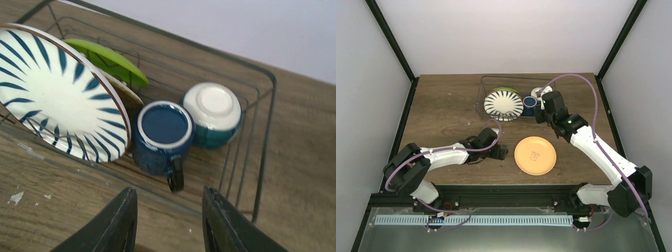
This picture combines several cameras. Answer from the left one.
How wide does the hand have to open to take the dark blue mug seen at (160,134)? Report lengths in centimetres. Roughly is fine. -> 7
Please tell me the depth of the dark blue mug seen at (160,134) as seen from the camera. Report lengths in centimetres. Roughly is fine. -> 26
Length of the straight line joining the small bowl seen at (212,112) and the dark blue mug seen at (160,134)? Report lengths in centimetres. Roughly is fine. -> 10
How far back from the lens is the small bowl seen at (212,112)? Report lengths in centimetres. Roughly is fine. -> 31
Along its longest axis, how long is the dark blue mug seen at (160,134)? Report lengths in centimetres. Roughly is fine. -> 11
